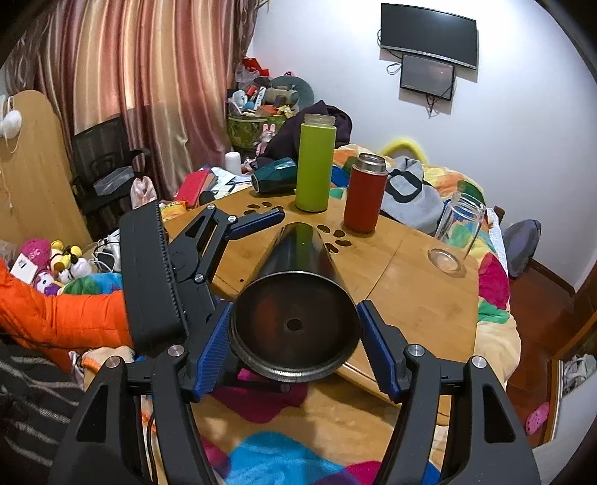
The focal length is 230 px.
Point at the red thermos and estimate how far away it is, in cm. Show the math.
Location: (364, 196)
Opposite edges: (347, 190), (383, 196)
Apparent span = sqrt((383 - 347)**2 + (196 - 190)**2) = 36 px
True span ~ 5.8 cm
Depth = focal length * true span / apparent span = 230 * 5.8 / 36 = 37.1 cm
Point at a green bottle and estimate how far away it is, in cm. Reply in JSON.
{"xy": [315, 164], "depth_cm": 38.1}
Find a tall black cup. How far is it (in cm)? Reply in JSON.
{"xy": [297, 299], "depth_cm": 10.4}
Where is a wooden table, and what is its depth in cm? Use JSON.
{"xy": [410, 284], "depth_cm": 28.6}
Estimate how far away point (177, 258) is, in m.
0.182
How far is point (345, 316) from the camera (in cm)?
10.5
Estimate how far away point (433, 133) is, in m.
1.343
